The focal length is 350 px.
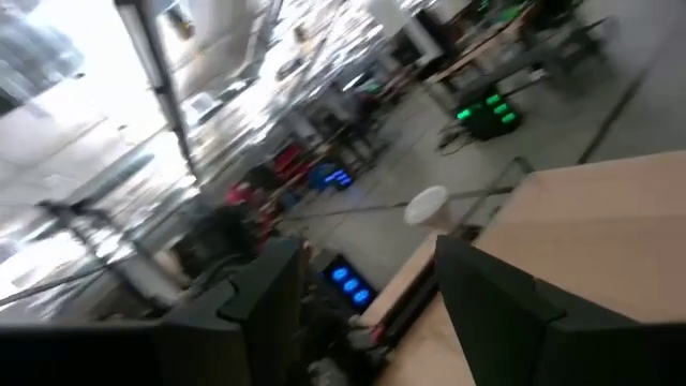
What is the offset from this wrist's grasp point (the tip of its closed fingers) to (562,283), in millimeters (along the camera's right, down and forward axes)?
(189, 66, 204)

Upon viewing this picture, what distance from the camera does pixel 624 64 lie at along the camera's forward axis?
8.857 feet

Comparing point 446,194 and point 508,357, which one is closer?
point 508,357

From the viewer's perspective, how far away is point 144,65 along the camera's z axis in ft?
7.800

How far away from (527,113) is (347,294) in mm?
2406

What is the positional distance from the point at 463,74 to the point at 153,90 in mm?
2929

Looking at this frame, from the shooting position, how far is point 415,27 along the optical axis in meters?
3.470

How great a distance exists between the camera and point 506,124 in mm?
3210

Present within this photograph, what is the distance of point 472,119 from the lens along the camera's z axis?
3.453 m

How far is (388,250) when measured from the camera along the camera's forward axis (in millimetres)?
3077

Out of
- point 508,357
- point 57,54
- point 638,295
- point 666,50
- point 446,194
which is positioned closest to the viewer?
point 508,357

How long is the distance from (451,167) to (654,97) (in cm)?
169.5

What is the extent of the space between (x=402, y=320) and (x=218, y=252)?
0.379m

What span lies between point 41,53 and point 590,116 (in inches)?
141.39

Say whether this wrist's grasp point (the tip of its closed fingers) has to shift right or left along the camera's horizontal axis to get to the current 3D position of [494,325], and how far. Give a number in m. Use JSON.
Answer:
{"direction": "right", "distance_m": 0.022}

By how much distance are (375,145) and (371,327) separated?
497.5cm

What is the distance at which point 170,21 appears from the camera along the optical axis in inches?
121.35

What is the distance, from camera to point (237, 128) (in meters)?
5.174

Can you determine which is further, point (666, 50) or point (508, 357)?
point (666, 50)

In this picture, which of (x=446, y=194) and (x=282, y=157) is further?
(x=282, y=157)

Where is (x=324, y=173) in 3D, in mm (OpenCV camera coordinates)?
(-271, -275, 5534)

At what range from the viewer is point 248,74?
5068 millimetres

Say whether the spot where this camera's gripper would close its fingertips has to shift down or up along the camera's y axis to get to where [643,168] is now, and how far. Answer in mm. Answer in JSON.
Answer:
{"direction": "up", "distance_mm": 40}

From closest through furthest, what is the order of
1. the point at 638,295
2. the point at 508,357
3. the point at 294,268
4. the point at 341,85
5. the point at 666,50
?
the point at 508,357
the point at 294,268
the point at 638,295
the point at 666,50
the point at 341,85

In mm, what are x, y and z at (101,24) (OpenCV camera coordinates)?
(-1564, -1083, 2254)

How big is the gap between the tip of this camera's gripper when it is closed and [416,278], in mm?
690

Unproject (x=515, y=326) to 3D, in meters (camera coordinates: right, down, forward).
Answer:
(0.034, 0.026, 0.067)
